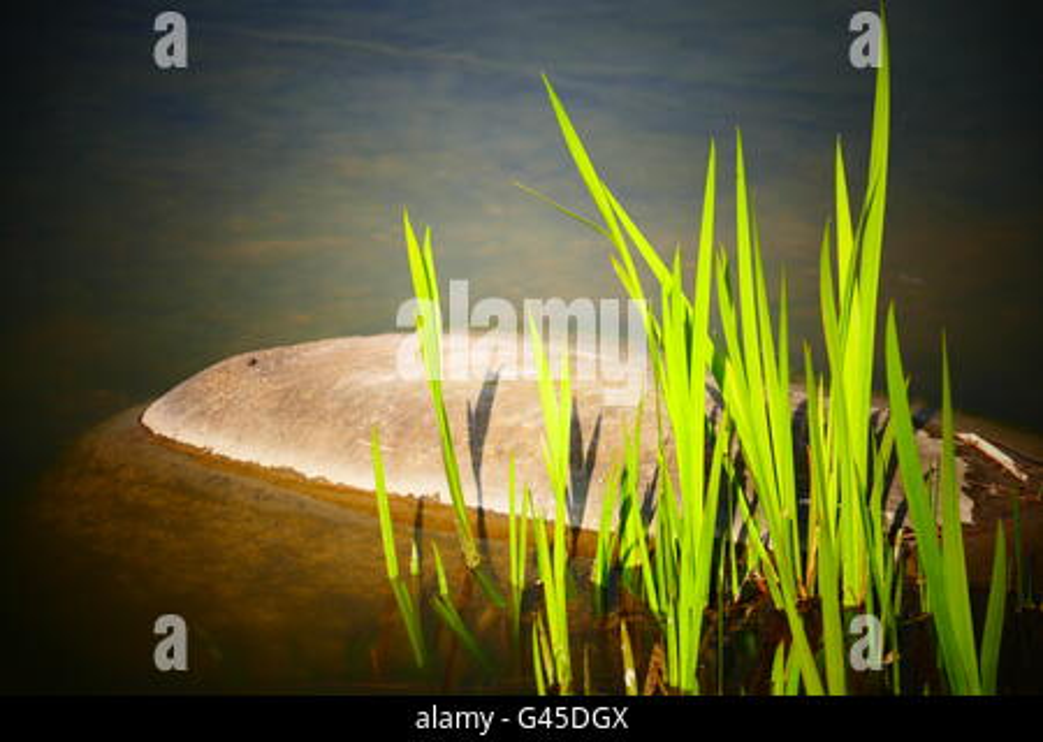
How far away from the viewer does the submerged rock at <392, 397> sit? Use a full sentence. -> Relative to the camera, the submerged rock at <392, 397> sits at a depth of 137.7 centimetres.
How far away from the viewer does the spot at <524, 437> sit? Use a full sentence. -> Relative to the camera, the spot at <524, 437> sits at a depth of 128.3 centimetres.
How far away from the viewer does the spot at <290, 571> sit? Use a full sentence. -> Relative to the camera, the spot at <290, 571> sits at a depth of 112.6 centimetres.
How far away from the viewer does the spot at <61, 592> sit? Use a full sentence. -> Relative to the camera, the spot at <61, 592> sits at a depth of 110.9 centimetres.
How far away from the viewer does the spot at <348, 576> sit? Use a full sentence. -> Relative to the camera, the spot at <348, 576> sits at a depth of 111.3 centimetres.
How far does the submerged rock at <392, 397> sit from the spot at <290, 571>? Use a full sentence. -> Going straight from the spot at <290, 571> to the submerged rock at <392, 397> covers 30.3 centimetres.
